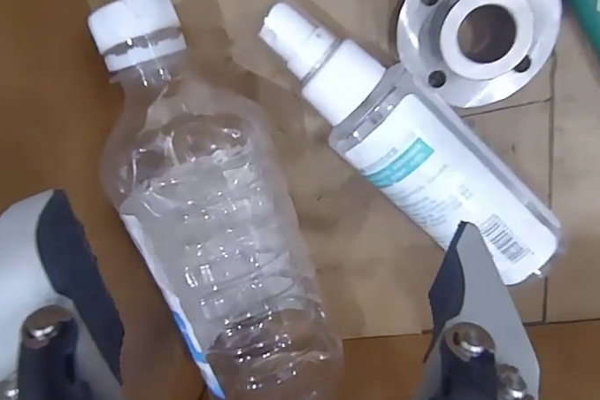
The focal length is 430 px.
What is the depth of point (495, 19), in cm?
14.7
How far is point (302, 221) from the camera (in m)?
0.21
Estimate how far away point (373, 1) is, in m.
0.16
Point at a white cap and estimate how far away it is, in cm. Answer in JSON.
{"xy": [118, 22], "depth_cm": 13.9}
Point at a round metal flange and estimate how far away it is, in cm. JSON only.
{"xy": [480, 19], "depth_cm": 15.0}
